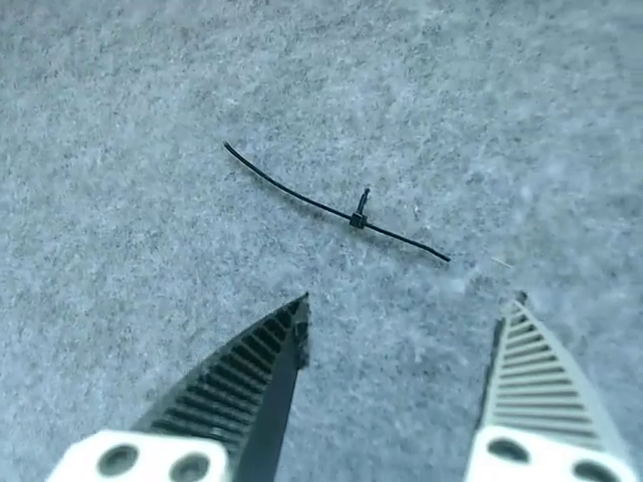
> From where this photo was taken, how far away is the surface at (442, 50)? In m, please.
0.160 m
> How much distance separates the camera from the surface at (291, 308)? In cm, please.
12.6 cm
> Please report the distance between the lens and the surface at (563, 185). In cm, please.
13.3 cm
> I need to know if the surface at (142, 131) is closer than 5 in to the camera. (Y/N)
N
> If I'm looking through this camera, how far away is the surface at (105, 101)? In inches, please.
9.8 in
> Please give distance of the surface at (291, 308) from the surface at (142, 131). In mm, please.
152 mm
